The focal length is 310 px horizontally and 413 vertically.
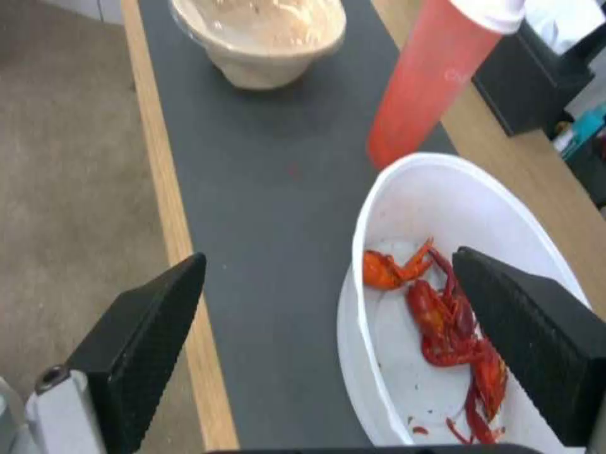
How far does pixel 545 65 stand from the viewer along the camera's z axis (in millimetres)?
477

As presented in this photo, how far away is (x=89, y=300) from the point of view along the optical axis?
956 mm

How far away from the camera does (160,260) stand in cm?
106.6

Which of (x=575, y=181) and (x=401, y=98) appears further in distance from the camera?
(x=575, y=181)

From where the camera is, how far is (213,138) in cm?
33.9

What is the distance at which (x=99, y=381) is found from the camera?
0.069 m

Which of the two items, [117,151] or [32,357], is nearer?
[32,357]

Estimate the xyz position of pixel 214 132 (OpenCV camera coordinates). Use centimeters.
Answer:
(-10.1, -7.9, 34.2)

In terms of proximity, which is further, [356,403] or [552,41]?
[552,41]

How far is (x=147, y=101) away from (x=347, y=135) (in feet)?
0.793

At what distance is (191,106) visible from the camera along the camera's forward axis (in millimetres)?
347

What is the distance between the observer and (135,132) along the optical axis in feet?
4.017

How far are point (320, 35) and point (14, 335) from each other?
105.6 cm

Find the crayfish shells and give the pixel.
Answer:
(455, 329)

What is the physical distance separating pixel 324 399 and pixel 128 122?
128.4 cm

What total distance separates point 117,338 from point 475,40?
1.000 feet

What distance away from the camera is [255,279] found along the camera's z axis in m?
0.290

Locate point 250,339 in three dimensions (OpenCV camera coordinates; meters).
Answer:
(-0.048, 0.074, 0.268)
